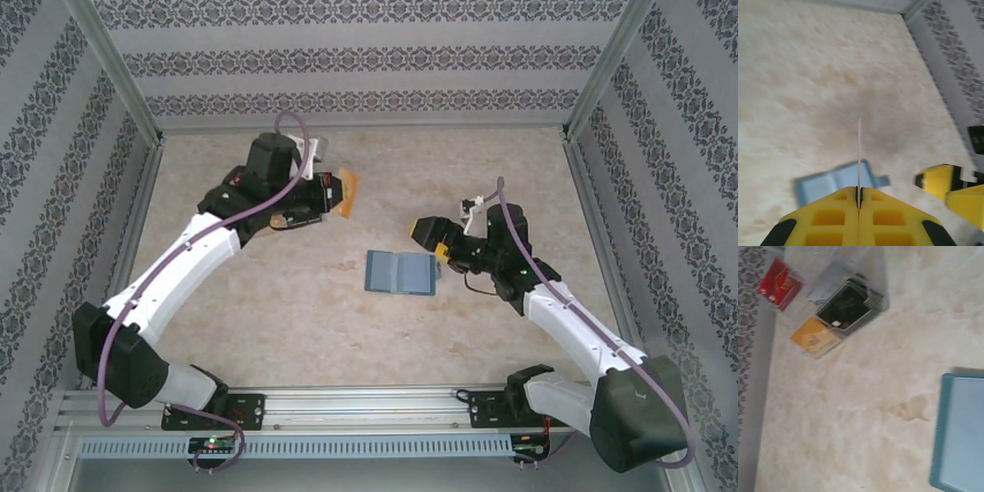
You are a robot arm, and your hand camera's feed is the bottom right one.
Give the fingertip-relative position of the red card at pixel (779, 283), gripper frame. In cm, please. Format: JSON Use signs: + is left and up and forward. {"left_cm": 11, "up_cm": 1, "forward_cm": 41}
How far is it from the fingertips to the black card at pixel (846, 304)? In cm, please. Format: JSON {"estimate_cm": 32}
